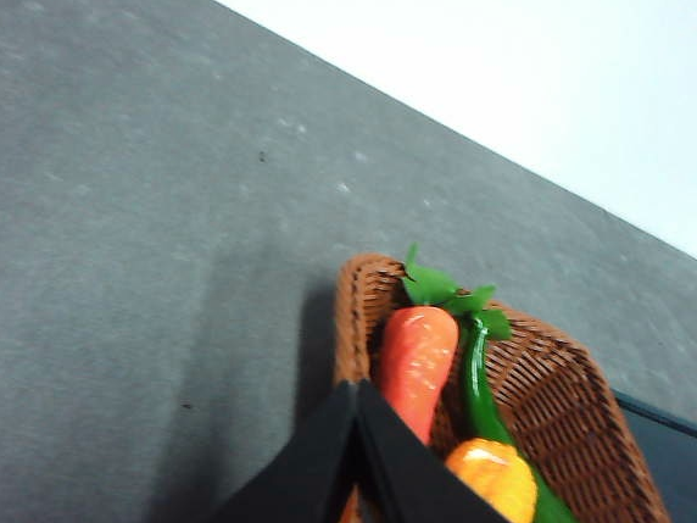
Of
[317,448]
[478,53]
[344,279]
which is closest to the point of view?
[317,448]

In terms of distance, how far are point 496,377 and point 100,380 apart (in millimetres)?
246

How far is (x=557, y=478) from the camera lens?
33.9cm

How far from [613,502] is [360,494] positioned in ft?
0.87

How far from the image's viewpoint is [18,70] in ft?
1.30

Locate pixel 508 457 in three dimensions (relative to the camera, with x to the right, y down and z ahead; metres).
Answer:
(0.080, 0.099, 0.277)

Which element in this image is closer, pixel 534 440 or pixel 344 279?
pixel 344 279

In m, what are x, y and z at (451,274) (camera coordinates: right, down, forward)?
(0.092, 0.012, 0.494)

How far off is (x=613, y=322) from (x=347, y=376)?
17.22 inches

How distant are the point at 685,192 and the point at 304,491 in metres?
0.93

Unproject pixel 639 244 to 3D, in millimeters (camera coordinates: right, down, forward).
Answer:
(433, -25, 819)

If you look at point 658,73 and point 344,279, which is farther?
point 658,73

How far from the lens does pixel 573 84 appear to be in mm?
730

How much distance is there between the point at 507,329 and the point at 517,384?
55 millimetres

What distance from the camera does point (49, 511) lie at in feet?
0.72

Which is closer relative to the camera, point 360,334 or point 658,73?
point 360,334

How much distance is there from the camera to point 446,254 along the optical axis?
51.6cm

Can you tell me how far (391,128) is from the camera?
0.67 m

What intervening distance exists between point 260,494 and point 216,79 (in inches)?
20.10

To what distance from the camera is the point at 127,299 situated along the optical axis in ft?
1.00

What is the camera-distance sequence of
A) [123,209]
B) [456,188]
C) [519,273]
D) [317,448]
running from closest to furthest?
[317,448] → [123,209] → [519,273] → [456,188]

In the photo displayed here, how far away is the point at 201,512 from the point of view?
0.25 meters

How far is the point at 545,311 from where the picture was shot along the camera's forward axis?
531 millimetres
